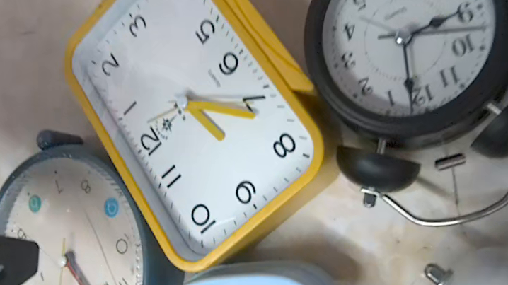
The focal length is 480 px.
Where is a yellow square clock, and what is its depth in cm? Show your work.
Position in the image: (197, 97)
Edge pixels: (108, 151), (283, 46)
Size in the image = √((283 - 108)² + (151 - 46)²) = 204 px
True size ≈ 11.0 cm
Distance = focal length · true size / size in the image = 480 · 11.0 / 204 = 25.9 cm
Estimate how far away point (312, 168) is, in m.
0.214
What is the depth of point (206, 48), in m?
0.253
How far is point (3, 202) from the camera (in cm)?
29.5
